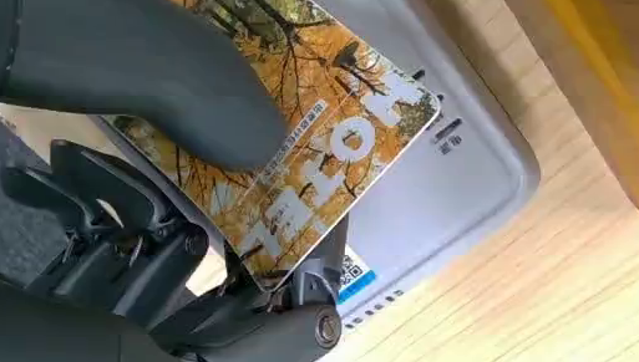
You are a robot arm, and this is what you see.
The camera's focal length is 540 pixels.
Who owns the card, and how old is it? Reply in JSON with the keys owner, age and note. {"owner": null, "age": null, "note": "The photo can't tell who owns the card or how old it is."}
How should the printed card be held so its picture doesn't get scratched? Gently, by its edges
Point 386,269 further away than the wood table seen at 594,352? Nope.
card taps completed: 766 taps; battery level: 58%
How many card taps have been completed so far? So far, 766 taps have been completed.
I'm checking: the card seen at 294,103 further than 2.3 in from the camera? Yep.
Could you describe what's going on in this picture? A black robotic hand is holding a card with an autumn tree picture and large white lettering. The card is over a pale grey device with rounded corners, which rests on a light wood-grain surface.
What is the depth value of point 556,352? Roughly 7.3 in from the viewpoint.
